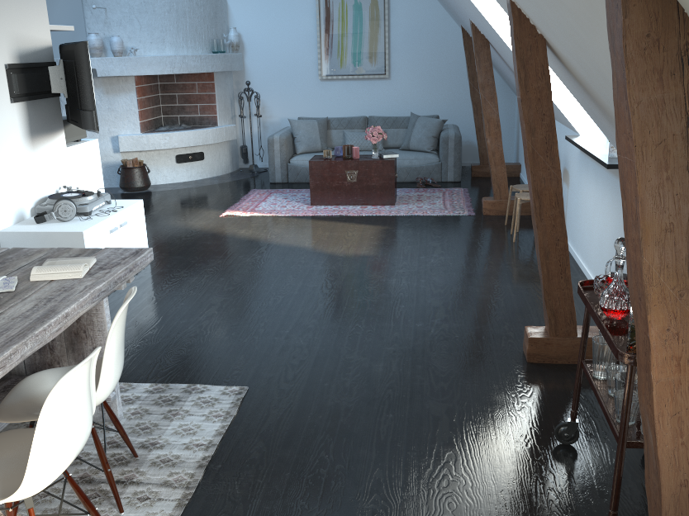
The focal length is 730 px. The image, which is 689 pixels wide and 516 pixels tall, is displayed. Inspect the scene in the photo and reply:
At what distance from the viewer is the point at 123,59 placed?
896cm

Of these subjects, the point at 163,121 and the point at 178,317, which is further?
the point at 163,121

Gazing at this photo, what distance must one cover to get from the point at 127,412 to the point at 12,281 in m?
0.90

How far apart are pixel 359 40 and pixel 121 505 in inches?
327

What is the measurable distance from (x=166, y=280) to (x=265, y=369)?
74.5 inches

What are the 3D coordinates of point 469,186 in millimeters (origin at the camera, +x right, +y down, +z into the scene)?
(1502, -851, 8793)

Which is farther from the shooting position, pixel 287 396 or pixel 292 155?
pixel 292 155

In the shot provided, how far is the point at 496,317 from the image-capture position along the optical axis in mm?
4577

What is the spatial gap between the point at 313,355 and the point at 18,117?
2885 millimetres

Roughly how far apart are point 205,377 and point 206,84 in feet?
22.2

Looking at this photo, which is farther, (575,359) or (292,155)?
(292,155)

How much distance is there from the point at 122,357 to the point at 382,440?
45.8 inches

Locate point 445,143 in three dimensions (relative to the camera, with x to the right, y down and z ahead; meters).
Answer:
(1.24, -1.41, 8.99)

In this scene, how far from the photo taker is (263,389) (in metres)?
3.70

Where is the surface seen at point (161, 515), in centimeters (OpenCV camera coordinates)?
(-68, 96, 270)

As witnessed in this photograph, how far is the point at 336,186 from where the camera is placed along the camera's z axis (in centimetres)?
790

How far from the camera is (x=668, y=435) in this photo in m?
1.70

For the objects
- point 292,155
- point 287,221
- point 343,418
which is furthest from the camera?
point 292,155

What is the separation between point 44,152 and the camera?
18.4 feet

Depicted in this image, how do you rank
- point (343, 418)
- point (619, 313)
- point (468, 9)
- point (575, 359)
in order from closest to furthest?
1. point (619, 313)
2. point (343, 418)
3. point (575, 359)
4. point (468, 9)

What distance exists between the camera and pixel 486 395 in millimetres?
3555

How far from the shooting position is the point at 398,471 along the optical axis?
294 centimetres

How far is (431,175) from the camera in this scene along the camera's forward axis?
912cm
